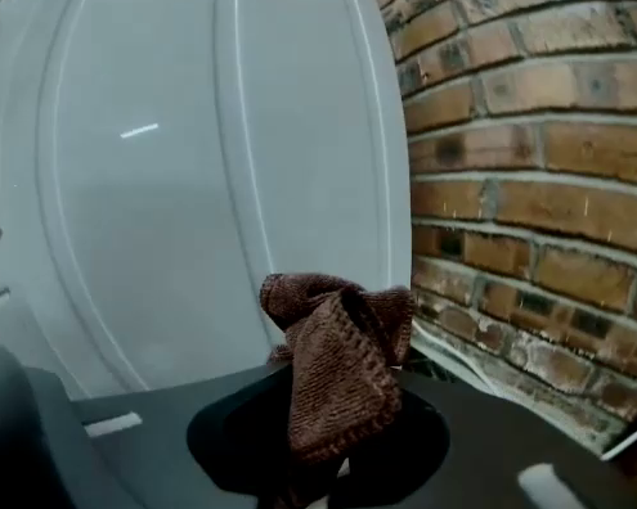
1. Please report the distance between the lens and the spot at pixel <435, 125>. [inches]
Close to 8.2 in.
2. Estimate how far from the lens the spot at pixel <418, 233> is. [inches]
11.1 in or so.
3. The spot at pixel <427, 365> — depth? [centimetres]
Maybe 29.0 cm.
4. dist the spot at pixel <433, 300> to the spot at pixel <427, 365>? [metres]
Estimated: 0.127 m.
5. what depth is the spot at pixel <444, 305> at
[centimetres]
Roughly 26.5 cm.
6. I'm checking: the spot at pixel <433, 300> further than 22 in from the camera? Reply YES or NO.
NO.
